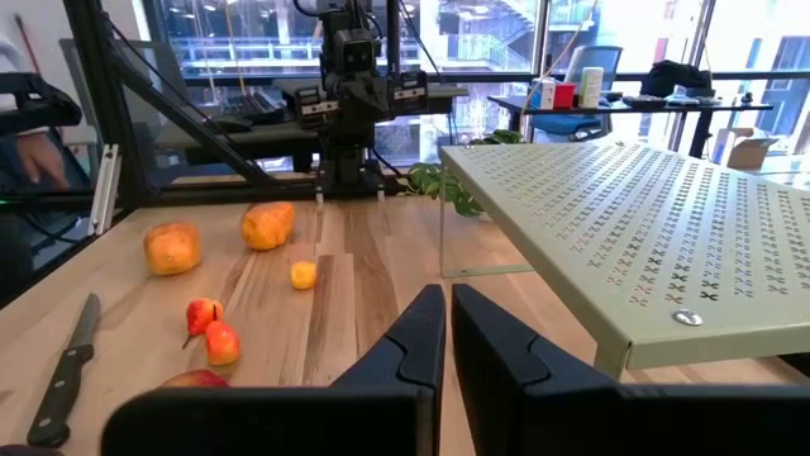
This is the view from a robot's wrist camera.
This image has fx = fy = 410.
**Question:** By how much, and which way, is the red fruit at pixel (x=220, y=335) off to the side of the gripper in centimeters? Roughly is fine.
**Answer:** With respect to the gripper tips, the lateral displacement of the red fruit at pixel (x=220, y=335) is 17 centimetres to the left.

**Question:** In the wrist cam, what up/down offset separates the end effector's pointing axis from the thin dark blade in centimeters? Roughly is fine.
**Answer:** On the wrist cam picture, the thin dark blade is away from where the fingers aim, vertically, by 17 centimetres down.

**Question:** Horizontal alignment with the black-handled knife requires moving which way, left or right?
**Answer:** From the hand's current position, the black-handled knife is to the left.

**Question:** How much more forward travel do the fingers need to be level with the red fruit at pixel (x=220, y=335) in centimeters? Roughly is fine.
**Answer:** The forward offset of the red fruit at pixel (x=220, y=335) from the gripper's fingertips along the gripper's pointing direction is 19 centimetres.

